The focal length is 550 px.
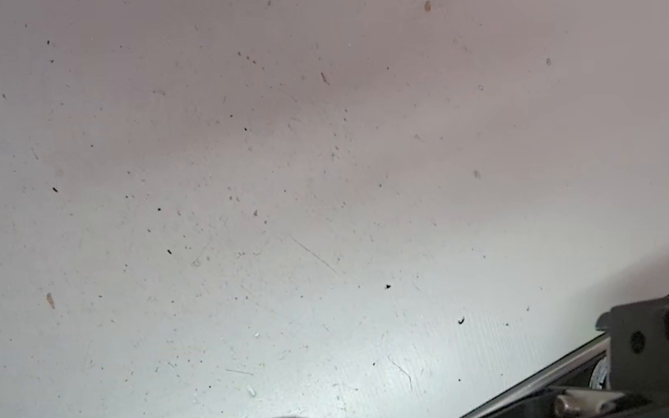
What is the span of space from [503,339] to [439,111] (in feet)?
0.655

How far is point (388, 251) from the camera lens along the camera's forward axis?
46.1 centimetres

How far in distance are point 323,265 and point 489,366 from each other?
178mm

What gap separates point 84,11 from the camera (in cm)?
41.6

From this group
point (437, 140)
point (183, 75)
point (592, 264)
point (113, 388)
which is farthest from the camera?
point (592, 264)

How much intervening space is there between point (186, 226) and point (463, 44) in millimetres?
273

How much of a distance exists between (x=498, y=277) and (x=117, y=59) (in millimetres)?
340

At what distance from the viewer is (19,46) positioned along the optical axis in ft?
1.325

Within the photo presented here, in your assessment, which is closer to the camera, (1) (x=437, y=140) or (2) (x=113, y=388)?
(2) (x=113, y=388)

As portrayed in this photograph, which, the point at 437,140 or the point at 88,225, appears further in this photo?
the point at 437,140

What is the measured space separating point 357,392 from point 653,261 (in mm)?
340

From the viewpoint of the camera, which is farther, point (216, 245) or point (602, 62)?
point (602, 62)

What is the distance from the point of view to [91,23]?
0.417 meters

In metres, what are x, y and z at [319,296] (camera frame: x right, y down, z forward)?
(-0.010, 0.068, 0.443)

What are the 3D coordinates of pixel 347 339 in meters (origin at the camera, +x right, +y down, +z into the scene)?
(0.012, 0.101, 0.446)

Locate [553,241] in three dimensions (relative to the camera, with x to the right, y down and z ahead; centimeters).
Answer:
(21.0, 3.0, 50.6)

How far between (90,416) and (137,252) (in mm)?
112

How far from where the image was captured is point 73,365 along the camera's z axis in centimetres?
39.4

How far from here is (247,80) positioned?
1.449 ft

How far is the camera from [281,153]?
17.47 inches

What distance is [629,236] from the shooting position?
0.531 meters

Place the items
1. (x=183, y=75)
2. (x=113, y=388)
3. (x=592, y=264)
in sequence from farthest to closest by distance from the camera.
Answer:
(x=592, y=264), (x=183, y=75), (x=113, y=388)

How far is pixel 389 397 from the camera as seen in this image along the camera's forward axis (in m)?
0.452
